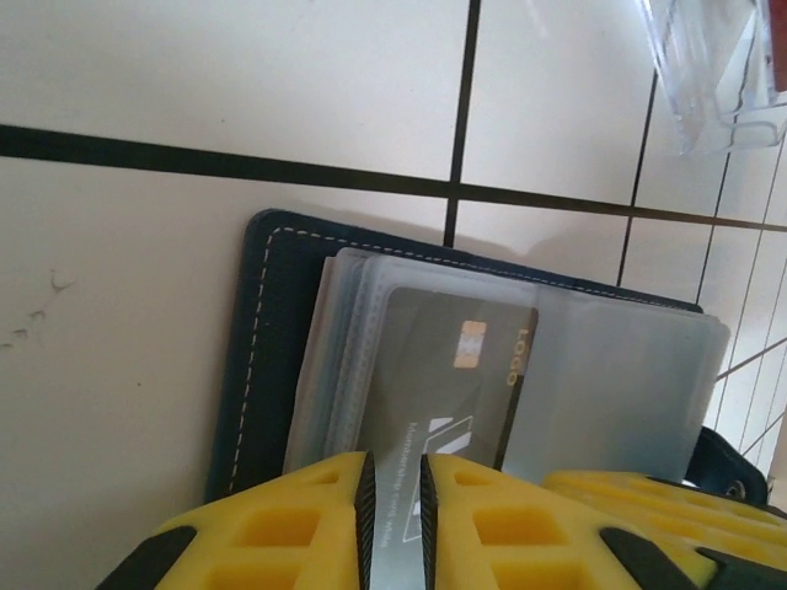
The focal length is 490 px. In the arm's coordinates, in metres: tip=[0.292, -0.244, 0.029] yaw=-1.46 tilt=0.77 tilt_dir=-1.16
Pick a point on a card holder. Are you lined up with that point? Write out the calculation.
Card holder: pixel (288, 245)
Going straight down, the gripper lands at: (373, 459)
Gap right in the picture ≈ -0.012 m
Gap up in the picture ≈ 0.045 m
Picture right, in the arm's axes = (cos(yaw), sin(yaw)) = (cos(-1.46), sin(-1.46)) = (0.111, -0.994)
Picture up, in the arm's axes = (-sin(yaw), cos(yaw)) = (0.994, 0.111)
Move = gap right × picture right + gap up × picture up = -0.012 × (0.111, -0.994) + 0.045 × (0.994, 0.111) = (0.043, 0.017) m
New position = tip + move = (0.292, -0.244) + (0.043, 0.017) = (0.335, -0.227) m
Distance to move = √(0.043² + 0.017²) = 0.046 m
Lined up (within 0.02 m)? 0.046 ≥ 0.02, so no
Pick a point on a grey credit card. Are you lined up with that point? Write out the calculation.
Grey credit card: pixel (451, 350)
Going straight down, the gripper lands at: (373, 459)
Gap right in the picture ≈ 0.022 m
Gap up in the picture ≈ 0.019 m
Picture right, in the arm's axes = (cos(yaw), sin(yaw)) = (cos(-1.46), sin(-1.46)) = (0.111, -0.994)
Picture up, in the arm's axes = (-sin(yaw), cos(yaw)) = (0.994, 0.111)
Move = gap right × picture right + gap up × picture up = 0.022 × (0.111, -0.994) + 0.019 × (0.994, 0.111) = (0.021, -0.020) m
New position = tip + move = (0.292, -0.244) + (0.021, -0.020) = (0.313, -0.264) m
Distance to move = √(0.021² + (-0.020)²) = 0.029 m
Lined up (within 0.02 m)? 0.029 ≥ 0.02, so no
